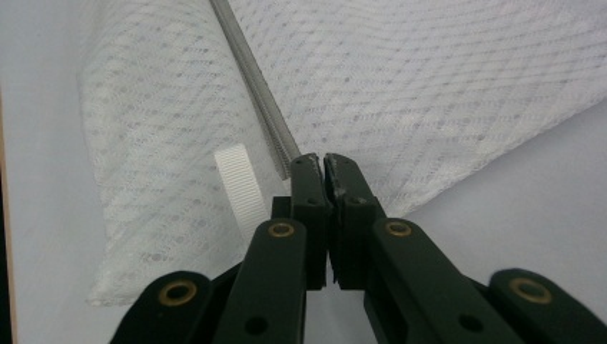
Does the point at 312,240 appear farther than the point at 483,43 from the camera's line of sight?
No

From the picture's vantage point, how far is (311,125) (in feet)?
0.367

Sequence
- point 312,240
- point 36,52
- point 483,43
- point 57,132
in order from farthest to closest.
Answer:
point 36,52 → point 57,132 → point 483,43 → point 312,240

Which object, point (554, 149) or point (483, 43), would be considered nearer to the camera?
point (554, 149)

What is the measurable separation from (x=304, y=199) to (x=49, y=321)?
0.119 m

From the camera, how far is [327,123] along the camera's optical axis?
0.362ft

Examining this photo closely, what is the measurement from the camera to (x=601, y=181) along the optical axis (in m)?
0.097

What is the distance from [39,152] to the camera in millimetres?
154

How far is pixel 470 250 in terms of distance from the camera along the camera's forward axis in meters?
0.097

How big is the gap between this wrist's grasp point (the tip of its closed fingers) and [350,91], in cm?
4.3

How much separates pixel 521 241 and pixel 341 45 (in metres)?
0.101

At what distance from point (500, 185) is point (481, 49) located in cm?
5.7

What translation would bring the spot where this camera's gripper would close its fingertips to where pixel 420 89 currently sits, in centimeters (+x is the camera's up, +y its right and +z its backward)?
(3.9, 3.7, -0.9)

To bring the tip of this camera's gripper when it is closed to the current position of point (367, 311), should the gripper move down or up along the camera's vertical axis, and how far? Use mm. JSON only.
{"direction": "down", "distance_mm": 27}

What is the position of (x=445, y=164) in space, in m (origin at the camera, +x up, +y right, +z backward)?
(0.003, 0.049, -0.106)

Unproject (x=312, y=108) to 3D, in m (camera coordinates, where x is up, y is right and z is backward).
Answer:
(0.024, 0.004, -0.117)

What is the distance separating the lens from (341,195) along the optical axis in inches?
2.95

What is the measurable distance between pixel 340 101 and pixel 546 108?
72mm

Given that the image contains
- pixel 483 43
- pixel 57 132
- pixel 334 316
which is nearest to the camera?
pixel 334 316

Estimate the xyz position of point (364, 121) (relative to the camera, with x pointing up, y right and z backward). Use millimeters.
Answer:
(18, 21, -108)

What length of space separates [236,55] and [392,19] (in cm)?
7.1

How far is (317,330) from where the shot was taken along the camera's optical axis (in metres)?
0.097

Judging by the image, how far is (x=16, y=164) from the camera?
0.508ft

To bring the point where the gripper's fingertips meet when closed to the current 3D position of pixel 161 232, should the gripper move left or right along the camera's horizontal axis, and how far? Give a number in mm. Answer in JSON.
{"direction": "left", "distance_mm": 53}

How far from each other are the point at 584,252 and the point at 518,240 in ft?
0.055

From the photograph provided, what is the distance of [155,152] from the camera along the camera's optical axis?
11.2cm

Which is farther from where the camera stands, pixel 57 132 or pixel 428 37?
pixel 57 132
